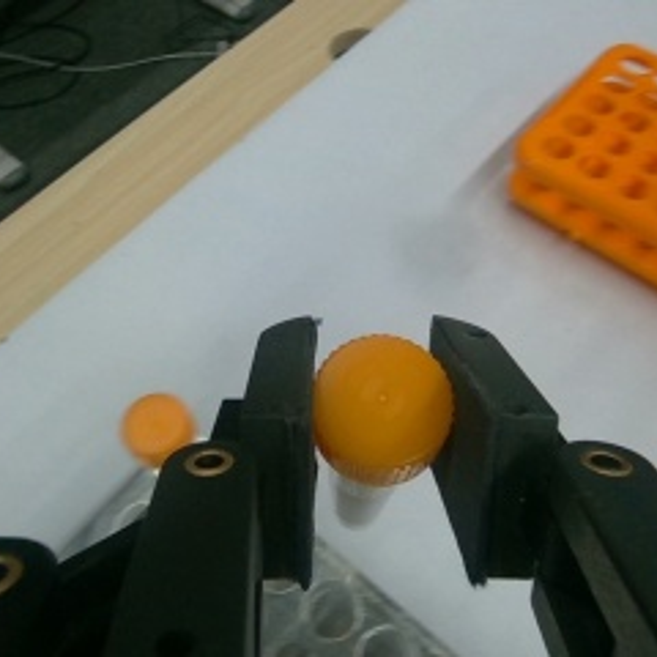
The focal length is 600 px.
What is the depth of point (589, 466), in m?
0.070
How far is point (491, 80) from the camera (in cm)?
42.1
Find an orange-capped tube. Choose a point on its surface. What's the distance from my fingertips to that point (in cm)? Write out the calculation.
Where the fingertips would meet: at (368, 368), depth ≈ 11.4 cm
Orange-capped tube: at (381, 411), depth ≈ 8.5 cm
Forward = object depth - fingertip depth = 8.5 - 11.4 = -2.9 cm
Right of the fingertips ≈ 0.0 cm
Down from the fingertips ≈ 0.4 cm
Total distance = √(forward² + right² + down²) = √((-2.9)² + 0.0² + 0.4²) = 2.9 cm
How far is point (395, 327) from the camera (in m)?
0.332
